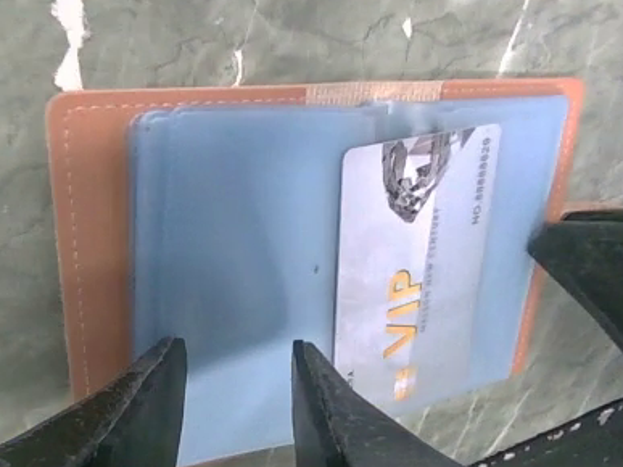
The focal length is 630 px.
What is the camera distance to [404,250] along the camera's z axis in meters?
0.17

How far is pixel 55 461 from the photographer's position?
0.245ft

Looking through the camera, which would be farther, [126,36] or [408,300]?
[408,300]

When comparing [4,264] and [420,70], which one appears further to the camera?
[420,70]

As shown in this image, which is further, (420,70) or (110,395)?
(420,70)

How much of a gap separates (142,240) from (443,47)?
9.4 cm

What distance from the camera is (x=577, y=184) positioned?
0.726 feet

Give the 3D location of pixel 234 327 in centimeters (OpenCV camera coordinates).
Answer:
(-2.0, 2.4, 15.9)

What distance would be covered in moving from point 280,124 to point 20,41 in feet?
0.19

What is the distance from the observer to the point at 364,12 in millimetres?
157

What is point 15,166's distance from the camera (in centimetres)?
12.6

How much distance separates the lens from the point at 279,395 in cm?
17.5

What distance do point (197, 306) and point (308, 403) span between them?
0.06 metres

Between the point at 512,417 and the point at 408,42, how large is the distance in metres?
0.16

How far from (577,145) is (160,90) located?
5.62 inches

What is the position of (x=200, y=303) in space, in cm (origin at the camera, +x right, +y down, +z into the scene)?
(-2.7, 1.7, 15.2)

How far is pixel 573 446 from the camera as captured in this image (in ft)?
0.93

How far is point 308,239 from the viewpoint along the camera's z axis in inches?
6.32

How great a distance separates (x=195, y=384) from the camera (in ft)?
0.52

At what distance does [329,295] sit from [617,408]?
0.629ft

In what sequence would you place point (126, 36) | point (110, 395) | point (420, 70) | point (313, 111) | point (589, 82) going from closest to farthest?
point (110, 395) → point (126, 36) → point (313, 111) → point (420, 70) → point (589, 82)

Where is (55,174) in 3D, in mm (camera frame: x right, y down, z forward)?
(-54, -12, 130)

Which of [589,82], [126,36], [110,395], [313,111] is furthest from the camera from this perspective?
[589,82]
